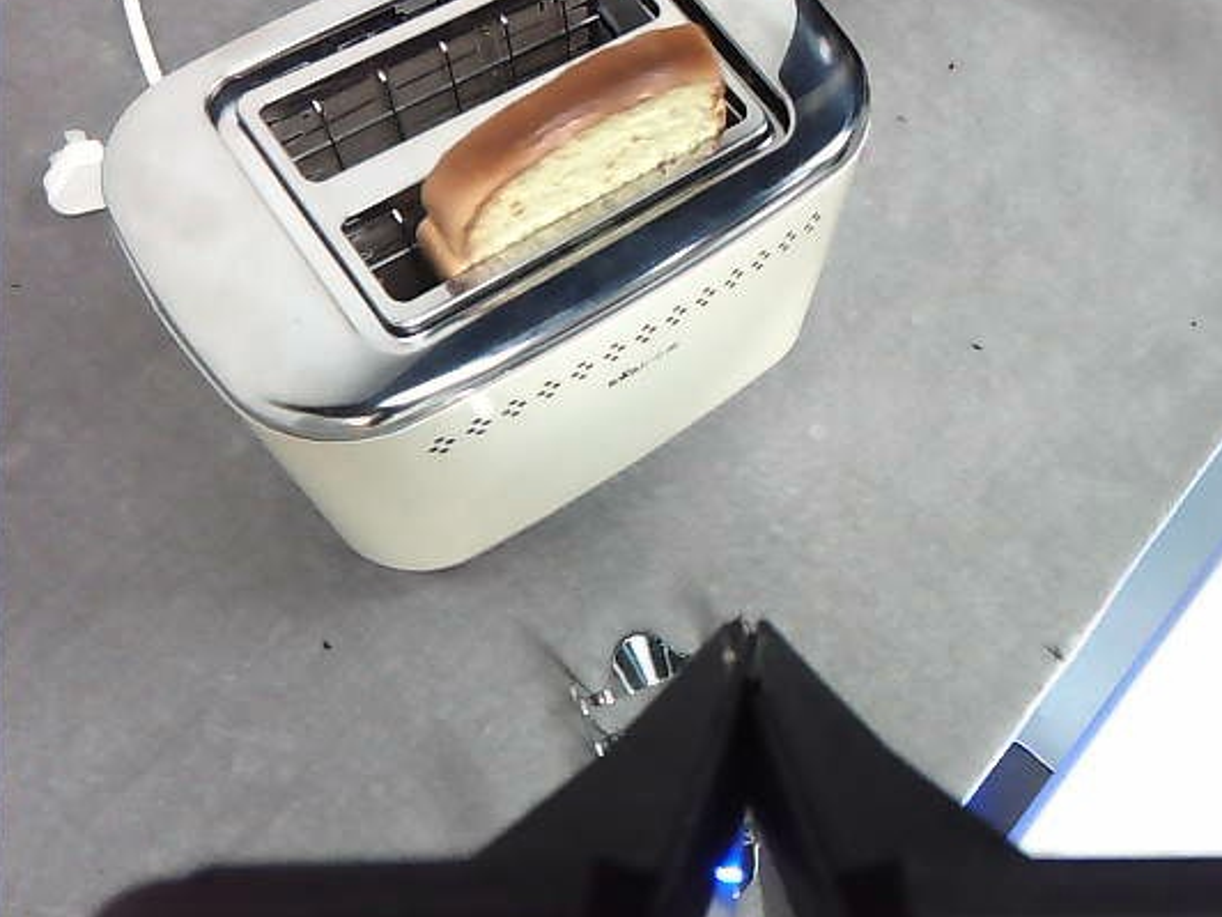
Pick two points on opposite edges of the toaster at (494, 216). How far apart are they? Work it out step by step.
Actual span ≈ 24.6 cm
Endpoints: (209, 380), (833, 23)
Span in the image = √((833 − 209)² + (380 − 23)²) = 719 px
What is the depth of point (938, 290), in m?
0.559
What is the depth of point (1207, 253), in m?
0.586
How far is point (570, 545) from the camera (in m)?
0.486
